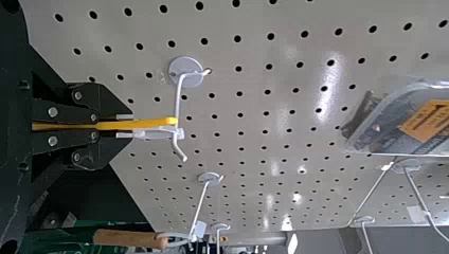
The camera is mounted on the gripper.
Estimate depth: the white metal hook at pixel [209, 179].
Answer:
338mm
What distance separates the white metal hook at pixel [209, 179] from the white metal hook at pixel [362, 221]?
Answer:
333mm
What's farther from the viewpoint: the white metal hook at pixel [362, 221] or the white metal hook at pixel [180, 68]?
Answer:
the white metal hook at pixel [362, 221]
